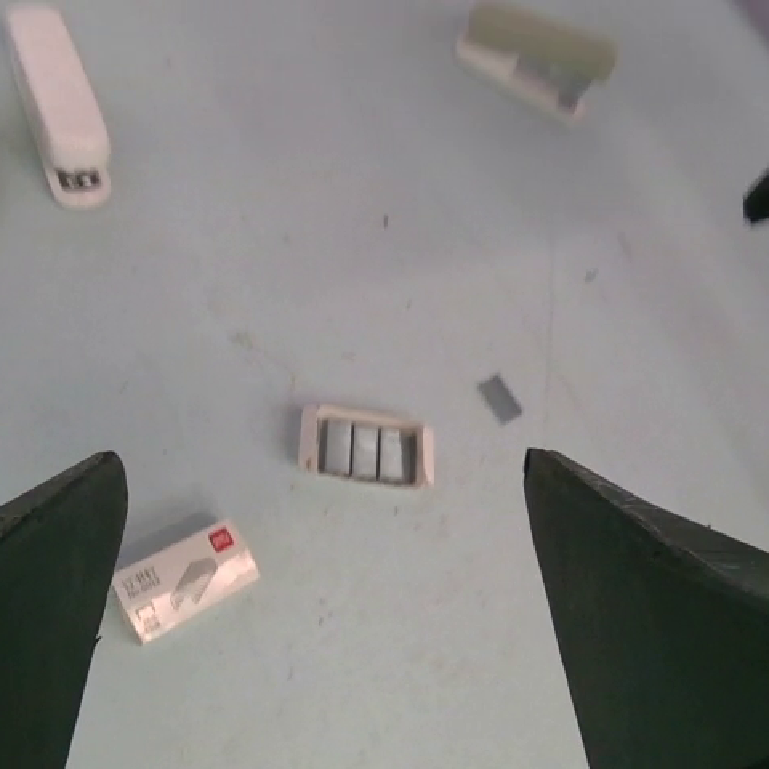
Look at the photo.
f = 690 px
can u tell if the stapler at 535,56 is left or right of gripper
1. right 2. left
1
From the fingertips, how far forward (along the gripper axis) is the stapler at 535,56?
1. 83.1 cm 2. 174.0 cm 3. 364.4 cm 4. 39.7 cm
4
